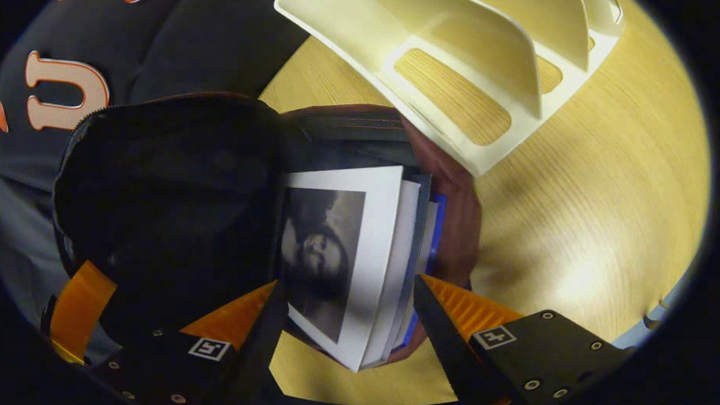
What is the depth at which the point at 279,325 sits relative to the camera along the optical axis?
122 millimetres

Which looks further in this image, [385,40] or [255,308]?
[385,40]

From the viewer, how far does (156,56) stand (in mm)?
277

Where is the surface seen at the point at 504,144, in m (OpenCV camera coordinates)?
(0.138, -0.058, 0.198)

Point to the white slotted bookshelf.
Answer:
(453, 27)

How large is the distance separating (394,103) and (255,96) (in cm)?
56.4

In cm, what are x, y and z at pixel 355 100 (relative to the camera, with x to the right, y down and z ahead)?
(-0.4, -16.7, 33.3)

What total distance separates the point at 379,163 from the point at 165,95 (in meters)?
0.53

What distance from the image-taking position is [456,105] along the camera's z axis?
0.750 feet

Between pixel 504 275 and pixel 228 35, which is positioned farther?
pixel 228 35

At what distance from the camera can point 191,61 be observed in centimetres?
34.4

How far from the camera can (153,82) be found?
32.6cm

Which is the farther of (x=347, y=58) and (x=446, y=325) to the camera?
(x=347, y=58)

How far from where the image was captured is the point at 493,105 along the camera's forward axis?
202 millimetres

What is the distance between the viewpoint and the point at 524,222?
186 mm

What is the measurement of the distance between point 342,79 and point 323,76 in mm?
59

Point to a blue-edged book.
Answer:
(433,236)

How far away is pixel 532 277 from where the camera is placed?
0.567ft

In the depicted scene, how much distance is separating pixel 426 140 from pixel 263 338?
0.606 ft
